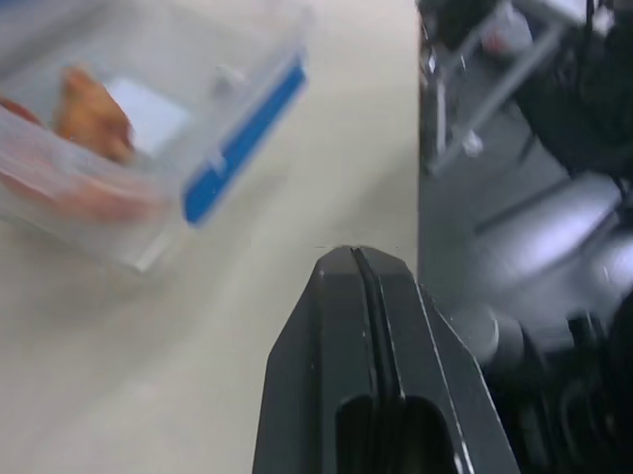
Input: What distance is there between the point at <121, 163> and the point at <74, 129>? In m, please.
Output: ~0.029 meters.
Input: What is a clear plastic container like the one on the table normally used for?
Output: Storing or carrying things
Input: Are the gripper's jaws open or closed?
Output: The gripper's jaws are closed, or very nearly so.
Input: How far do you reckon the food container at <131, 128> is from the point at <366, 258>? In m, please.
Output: ~0.218 meters.
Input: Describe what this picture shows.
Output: A dark gripper points over a pale tabletop, with a clear plastic container holding orange-brown items at the upper left and a cluttered grey floor to the right.
